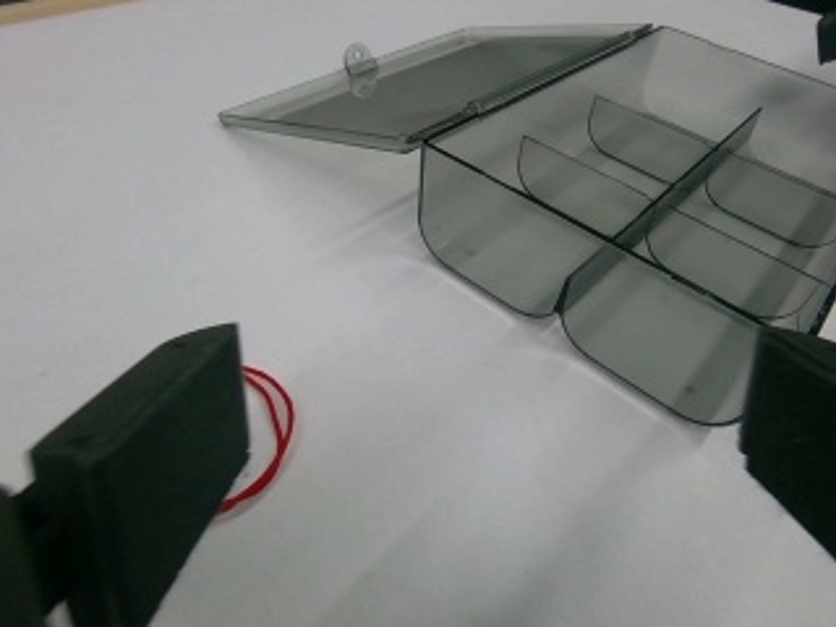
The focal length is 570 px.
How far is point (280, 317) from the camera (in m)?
0.18
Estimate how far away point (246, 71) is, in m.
0.30
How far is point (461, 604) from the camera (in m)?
0.13
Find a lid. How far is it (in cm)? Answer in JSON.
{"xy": [403, 97], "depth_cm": 29.3}
